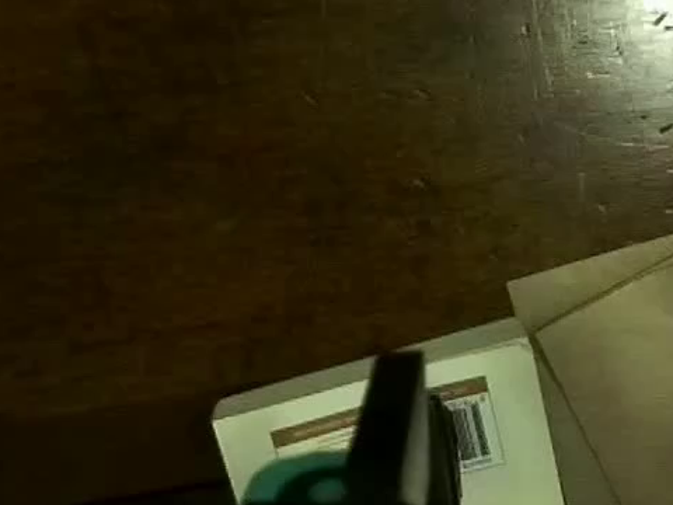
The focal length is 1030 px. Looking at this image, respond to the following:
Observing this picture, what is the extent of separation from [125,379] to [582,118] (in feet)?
0.683

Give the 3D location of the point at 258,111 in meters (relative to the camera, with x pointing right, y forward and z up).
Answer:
(-0.028, 0.401, 0.053)

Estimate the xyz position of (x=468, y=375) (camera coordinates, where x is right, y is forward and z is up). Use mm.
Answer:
(52, 399, -48)

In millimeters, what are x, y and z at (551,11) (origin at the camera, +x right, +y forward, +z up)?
(84, 394, 94)

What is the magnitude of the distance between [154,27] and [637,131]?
0.621 feet

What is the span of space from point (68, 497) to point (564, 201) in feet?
0.760

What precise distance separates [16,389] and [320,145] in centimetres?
15.0

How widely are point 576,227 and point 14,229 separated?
21.6 centimetres

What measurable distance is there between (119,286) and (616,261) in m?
0.197

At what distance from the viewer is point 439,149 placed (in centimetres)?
40.6

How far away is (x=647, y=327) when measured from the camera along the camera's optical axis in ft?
1.362

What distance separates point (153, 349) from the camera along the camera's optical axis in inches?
16.60

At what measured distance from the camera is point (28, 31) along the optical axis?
0.392 m

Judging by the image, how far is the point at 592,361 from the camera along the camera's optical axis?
418mm

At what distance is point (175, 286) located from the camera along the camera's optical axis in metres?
0.416

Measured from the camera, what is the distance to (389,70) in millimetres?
398

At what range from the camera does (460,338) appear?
1.366 ft

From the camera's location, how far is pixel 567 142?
16.00 inches
